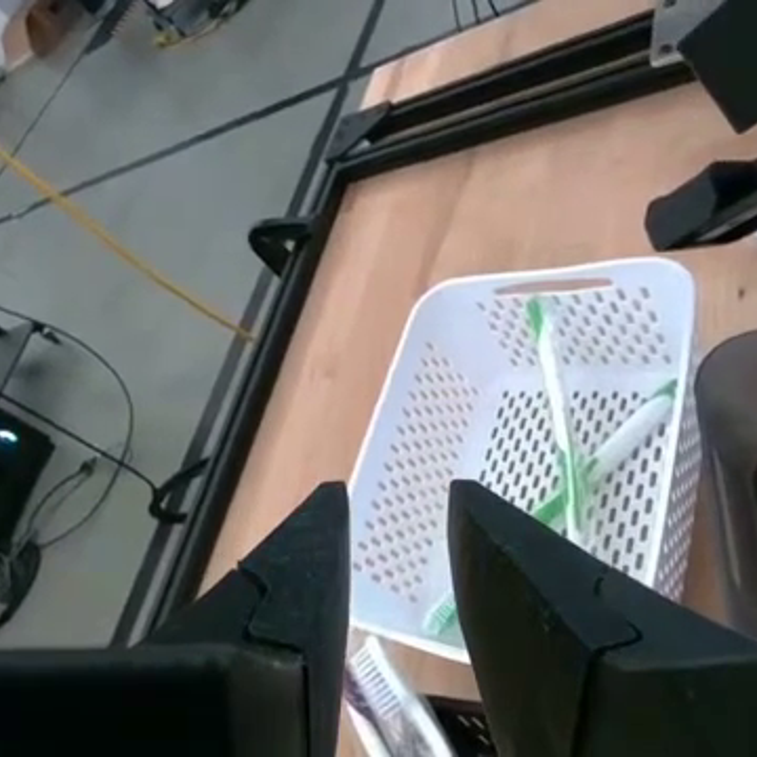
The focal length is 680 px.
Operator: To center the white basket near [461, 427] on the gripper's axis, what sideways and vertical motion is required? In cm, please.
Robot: The gripper should go 6.8 cm to the right and 10.8 cm down.
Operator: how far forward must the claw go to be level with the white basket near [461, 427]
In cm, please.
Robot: 27.9 cm along the approach axis.
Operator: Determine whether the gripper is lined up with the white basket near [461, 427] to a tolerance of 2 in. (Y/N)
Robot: N
